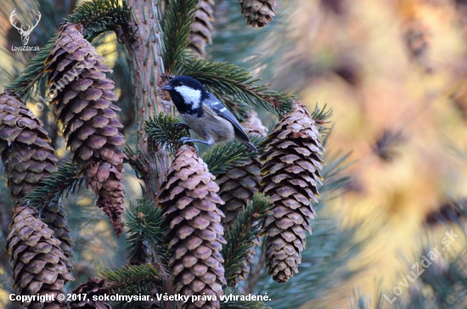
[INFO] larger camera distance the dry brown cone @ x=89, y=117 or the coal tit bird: The coal tit bird.
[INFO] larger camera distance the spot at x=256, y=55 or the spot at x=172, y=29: The spot at x=256, y=55.
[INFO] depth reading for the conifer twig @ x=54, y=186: 57.4 cm.
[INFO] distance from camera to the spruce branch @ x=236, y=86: 62.8 cm.
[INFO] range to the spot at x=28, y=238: 54.8 cm.
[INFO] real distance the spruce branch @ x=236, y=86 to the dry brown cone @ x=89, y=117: 13.4 cm.
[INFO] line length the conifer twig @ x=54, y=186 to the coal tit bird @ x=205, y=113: 22.5 cm.
